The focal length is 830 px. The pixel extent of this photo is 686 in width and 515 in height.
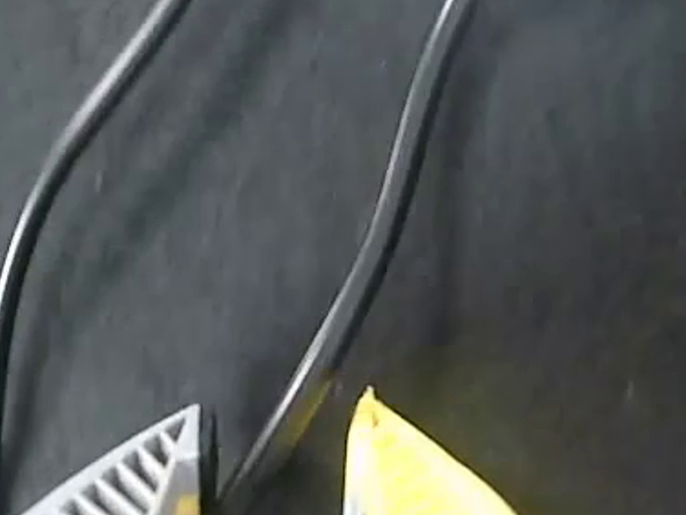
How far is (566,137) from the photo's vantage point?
12.8cm

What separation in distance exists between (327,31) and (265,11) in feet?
0.04

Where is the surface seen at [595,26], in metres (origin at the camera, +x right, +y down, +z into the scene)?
(0.036, -0.033, 0.129)

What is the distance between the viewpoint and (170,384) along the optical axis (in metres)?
0.13

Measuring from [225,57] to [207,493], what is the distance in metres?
0.07

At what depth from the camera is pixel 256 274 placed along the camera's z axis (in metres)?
0.13

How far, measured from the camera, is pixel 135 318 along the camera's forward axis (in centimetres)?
13.4

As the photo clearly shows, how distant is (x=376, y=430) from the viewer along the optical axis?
0.12 meters

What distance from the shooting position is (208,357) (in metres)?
0.13

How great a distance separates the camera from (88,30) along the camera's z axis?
138 mm

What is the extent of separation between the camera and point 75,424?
0.441 ft

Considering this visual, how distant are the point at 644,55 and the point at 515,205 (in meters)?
0.03

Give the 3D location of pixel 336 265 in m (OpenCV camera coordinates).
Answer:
(-0.001, 0.001, 0.131)

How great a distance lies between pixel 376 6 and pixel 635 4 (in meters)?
0.04

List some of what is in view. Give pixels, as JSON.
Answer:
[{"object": "black cable", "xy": [389, 227]}]
